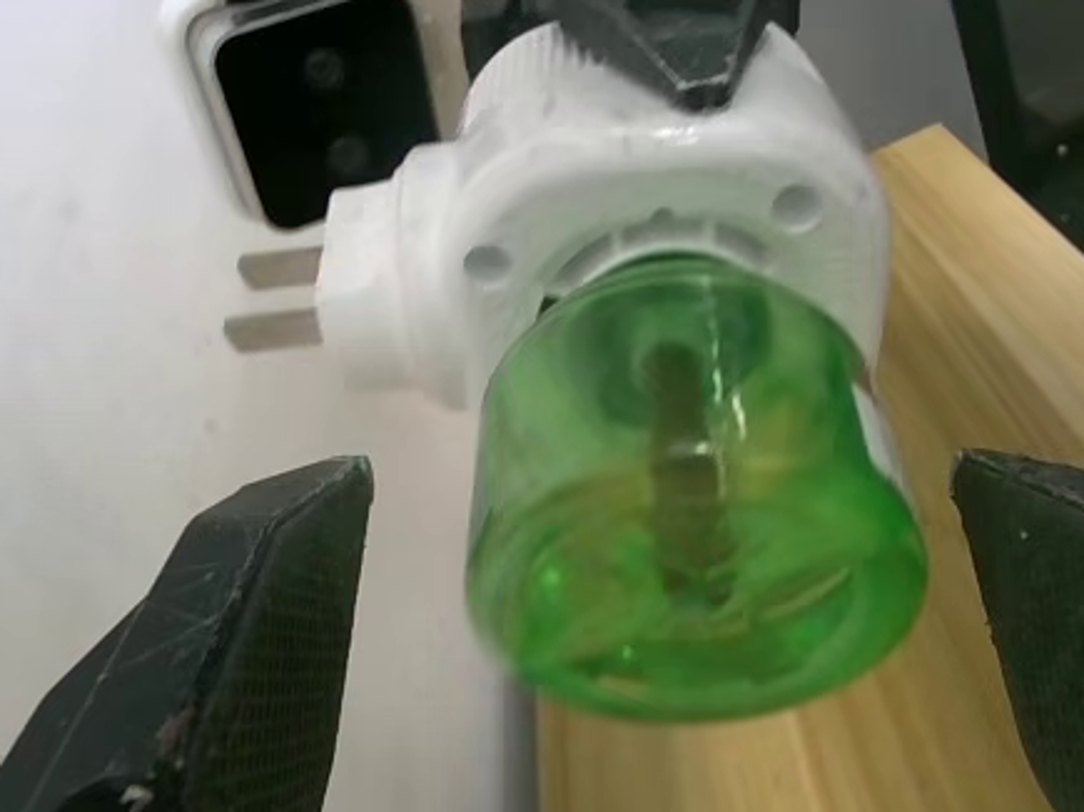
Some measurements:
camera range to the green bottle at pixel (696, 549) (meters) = 0.09
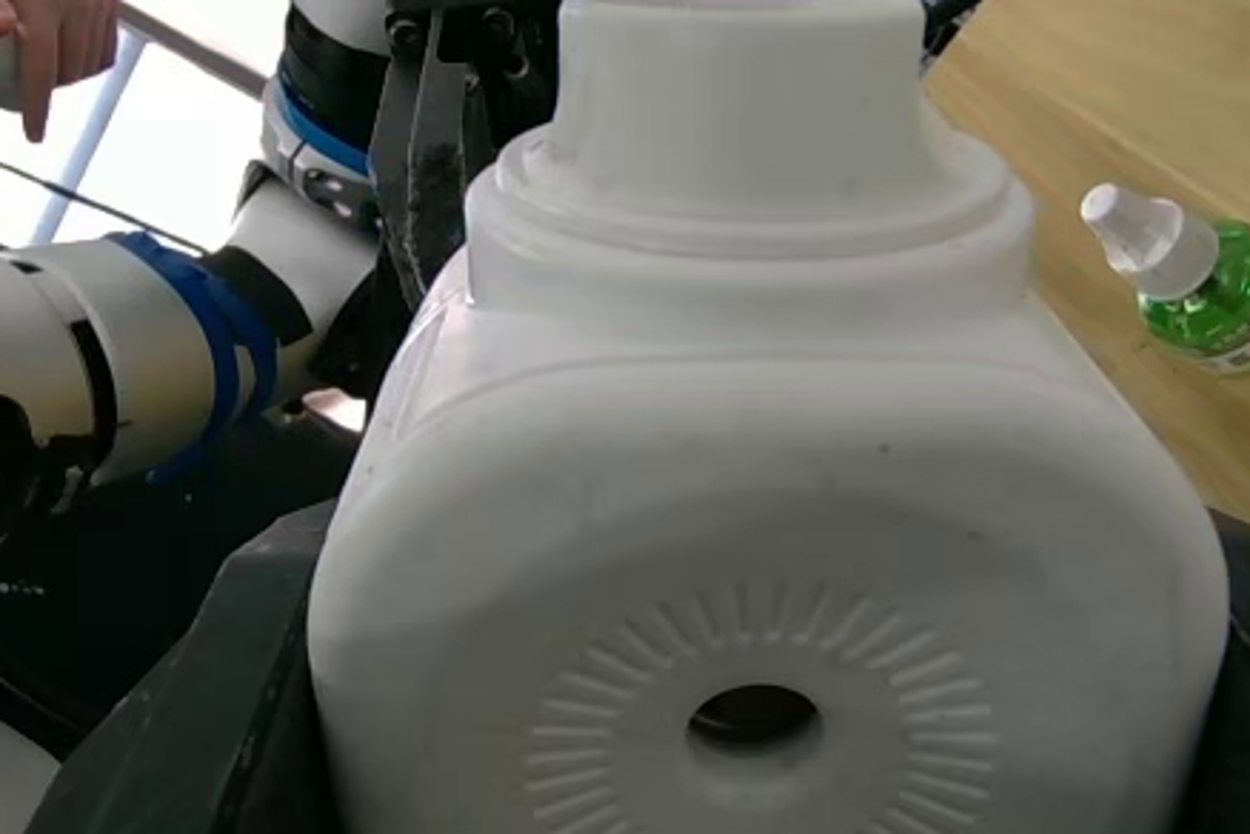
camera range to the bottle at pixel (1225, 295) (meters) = 0.35
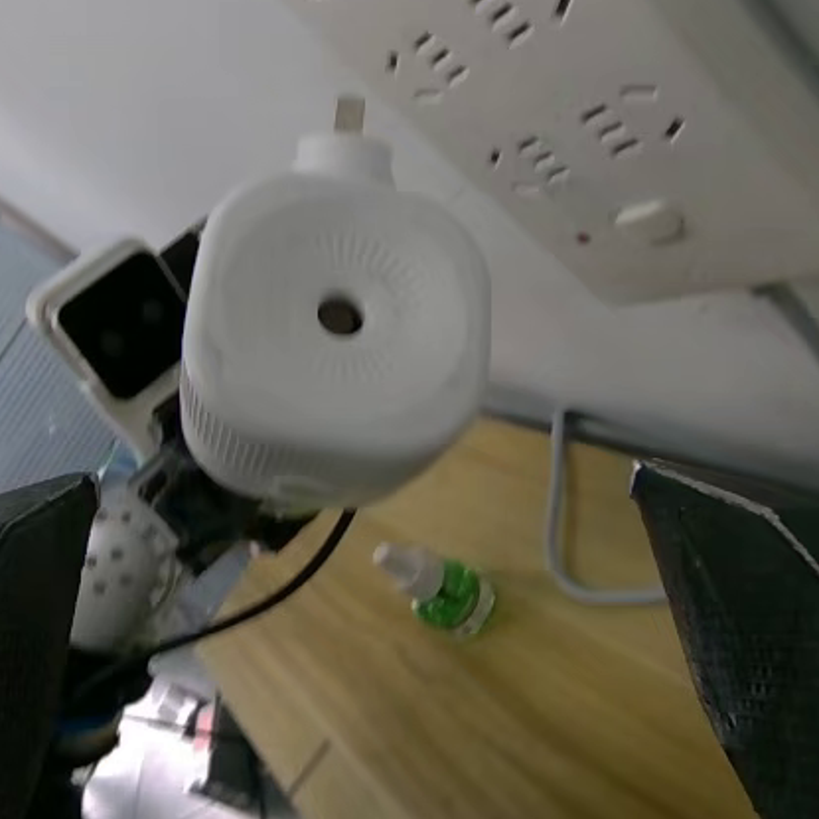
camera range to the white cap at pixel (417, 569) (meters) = 0.45
